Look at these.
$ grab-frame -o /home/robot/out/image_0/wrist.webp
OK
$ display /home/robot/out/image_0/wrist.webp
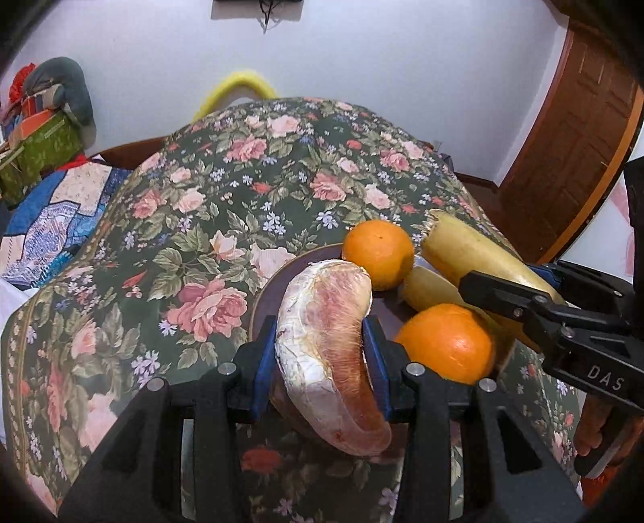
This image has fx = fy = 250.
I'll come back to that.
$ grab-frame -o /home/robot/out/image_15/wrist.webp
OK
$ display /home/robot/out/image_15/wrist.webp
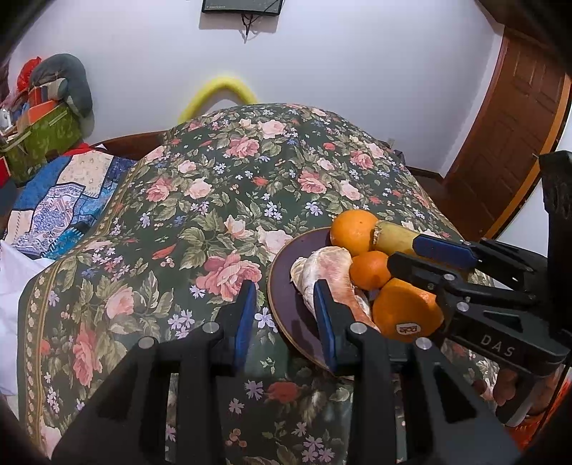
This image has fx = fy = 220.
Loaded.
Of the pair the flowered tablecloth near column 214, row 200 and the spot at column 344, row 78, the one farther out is the spot at column 344, row 78.
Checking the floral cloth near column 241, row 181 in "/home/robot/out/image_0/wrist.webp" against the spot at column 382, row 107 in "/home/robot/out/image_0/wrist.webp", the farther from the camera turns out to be the spot at column 382, row 107 in "/home/robot/out/image_0/wrist.webp".
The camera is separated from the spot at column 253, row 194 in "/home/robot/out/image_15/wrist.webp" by 0.303 m.
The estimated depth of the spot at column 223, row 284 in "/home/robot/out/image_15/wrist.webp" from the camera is 0.191 m.
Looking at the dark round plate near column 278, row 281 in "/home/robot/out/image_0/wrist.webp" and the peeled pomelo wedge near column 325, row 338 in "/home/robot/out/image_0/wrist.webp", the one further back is the dark round plate.
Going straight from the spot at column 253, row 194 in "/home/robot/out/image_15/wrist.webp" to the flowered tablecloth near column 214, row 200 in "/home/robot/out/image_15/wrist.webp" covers 0.065 m.
